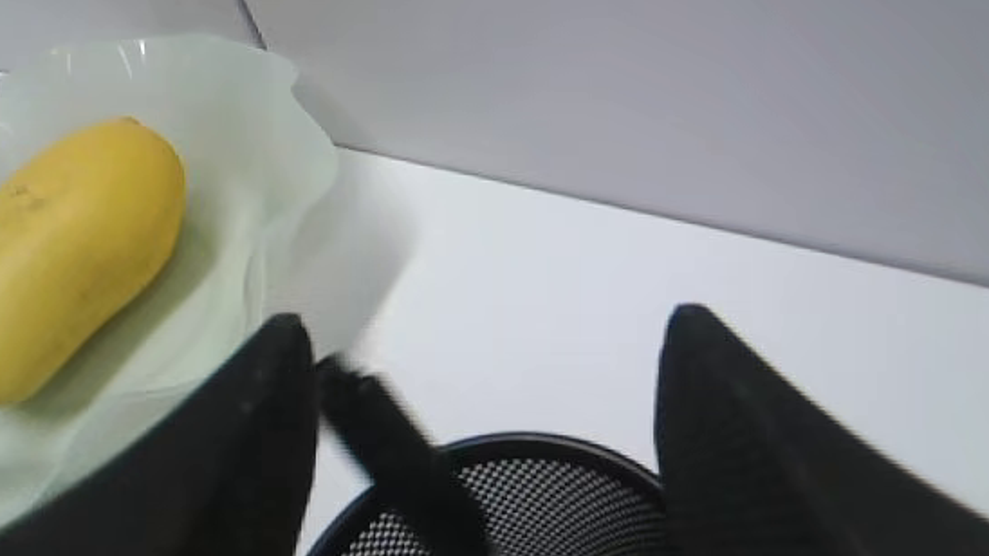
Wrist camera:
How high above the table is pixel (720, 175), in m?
0.024 metres
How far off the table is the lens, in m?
0.240 metres
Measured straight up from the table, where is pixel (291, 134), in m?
0.042 metres
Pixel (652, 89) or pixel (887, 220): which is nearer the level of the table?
Pixel (887, 220)
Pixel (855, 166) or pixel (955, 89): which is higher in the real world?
Pixel (955, 89)
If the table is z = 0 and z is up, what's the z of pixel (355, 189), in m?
0.000 metres
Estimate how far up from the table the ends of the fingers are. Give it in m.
0.139 metres
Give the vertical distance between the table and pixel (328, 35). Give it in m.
0.060 metres
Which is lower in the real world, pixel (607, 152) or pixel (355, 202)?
Pixel (355, 202)
